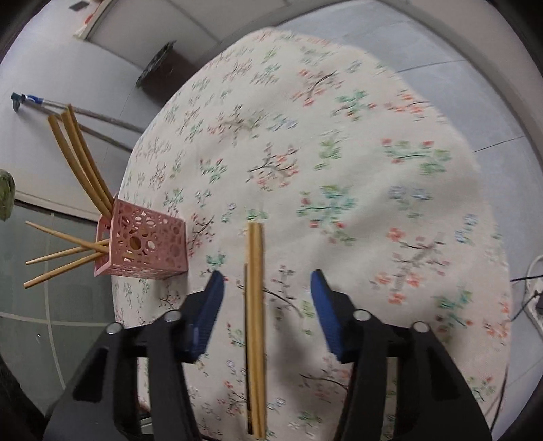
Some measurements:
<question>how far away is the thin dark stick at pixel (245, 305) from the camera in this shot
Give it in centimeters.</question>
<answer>18.1 centimeters or so.</answer>
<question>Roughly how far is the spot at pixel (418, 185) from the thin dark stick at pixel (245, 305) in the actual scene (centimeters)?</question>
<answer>Close to 17.3 centimeters.</answer>
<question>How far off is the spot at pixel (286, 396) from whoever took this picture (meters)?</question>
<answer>Estimated at 0.143 meters.</answer>
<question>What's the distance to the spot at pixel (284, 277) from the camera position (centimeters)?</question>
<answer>It's roughly 17.0 centimeters from the lens.</answer>
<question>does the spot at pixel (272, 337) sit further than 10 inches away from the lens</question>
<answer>no</answer>
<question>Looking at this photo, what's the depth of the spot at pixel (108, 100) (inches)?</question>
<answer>23.1 inches.</answer>
